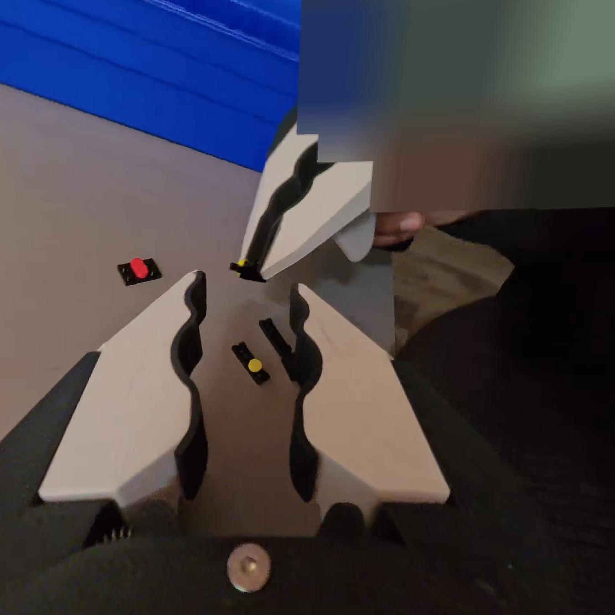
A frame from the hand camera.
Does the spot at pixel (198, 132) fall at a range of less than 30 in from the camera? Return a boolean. true
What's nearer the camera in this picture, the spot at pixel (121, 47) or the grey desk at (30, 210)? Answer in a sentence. Of the spot at pixel (121, 47) and the grey desk at (30, 210), the lower depth value goes to the grey desk at (30, 210).
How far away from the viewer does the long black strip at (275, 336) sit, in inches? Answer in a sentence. The long black strip at (275, 336) is at a depth of 9.3 in.
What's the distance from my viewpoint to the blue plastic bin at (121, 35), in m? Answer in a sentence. The blue plastic bin at (121, 35) has a depth from the camera of 0.263 m.
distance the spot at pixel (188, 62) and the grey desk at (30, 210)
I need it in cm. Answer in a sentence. The grey desk at (30, 210) lies at a distance from the spot at pixel (188, 62) of about 16.5 cm.
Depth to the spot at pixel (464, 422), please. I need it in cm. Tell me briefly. The depth of the spot at pixel (464, 422) is 8.1 cm.
